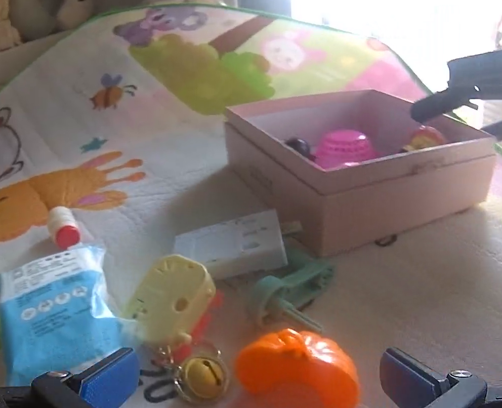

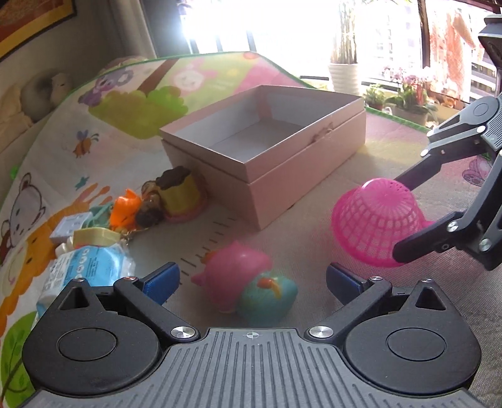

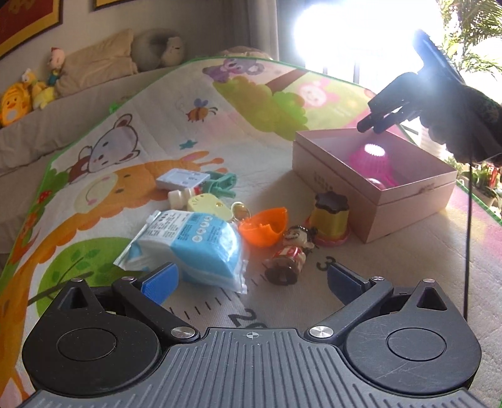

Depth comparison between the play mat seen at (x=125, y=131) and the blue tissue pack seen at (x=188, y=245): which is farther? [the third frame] the play mat
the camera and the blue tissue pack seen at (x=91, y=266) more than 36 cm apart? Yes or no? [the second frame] no
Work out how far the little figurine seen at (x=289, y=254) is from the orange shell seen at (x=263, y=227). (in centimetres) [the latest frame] 4.5 cm
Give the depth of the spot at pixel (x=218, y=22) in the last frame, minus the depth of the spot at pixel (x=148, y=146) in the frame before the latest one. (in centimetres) 63.6 cm
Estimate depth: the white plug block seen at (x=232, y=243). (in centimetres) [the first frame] 26.2 cm
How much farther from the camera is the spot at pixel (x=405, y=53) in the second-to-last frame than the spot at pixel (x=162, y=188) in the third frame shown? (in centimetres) 84.4 cm
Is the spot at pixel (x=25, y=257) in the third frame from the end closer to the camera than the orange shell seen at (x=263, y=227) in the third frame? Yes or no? no
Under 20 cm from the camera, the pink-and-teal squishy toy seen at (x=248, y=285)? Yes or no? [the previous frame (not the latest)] yes
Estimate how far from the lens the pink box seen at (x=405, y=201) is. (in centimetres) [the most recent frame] 22.7 cm
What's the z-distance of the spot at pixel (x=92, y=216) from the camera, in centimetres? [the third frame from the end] 34.4 cm
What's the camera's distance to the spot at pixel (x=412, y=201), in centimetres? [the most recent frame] 23.5 cm
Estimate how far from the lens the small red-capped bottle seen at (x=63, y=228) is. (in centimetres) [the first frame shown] 29.2 cm
